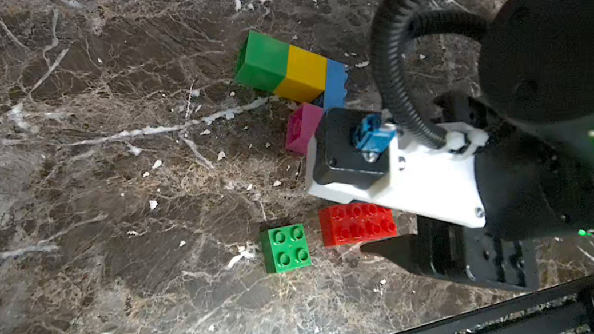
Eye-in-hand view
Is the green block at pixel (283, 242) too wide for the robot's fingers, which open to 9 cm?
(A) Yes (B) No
B
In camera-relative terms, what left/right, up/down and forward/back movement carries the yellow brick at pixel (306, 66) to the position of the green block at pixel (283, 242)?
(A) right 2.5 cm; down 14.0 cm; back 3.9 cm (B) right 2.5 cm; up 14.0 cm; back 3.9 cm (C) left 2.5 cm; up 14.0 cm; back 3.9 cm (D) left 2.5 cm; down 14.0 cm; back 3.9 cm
D
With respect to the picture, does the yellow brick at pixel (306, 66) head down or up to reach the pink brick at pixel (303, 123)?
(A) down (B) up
A
